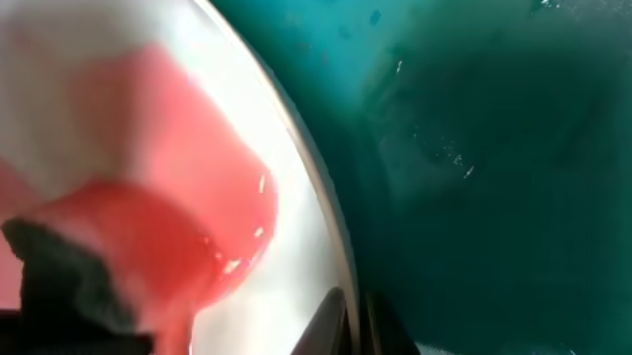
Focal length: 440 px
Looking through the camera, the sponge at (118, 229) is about 4.1 inches away.
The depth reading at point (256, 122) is 3.9 inches.
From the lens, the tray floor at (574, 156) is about 2.9 inches away.
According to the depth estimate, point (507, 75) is 3.0 inches from the camera.
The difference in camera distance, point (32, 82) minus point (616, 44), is 2.3 inches.
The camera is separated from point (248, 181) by 4.0 inches.
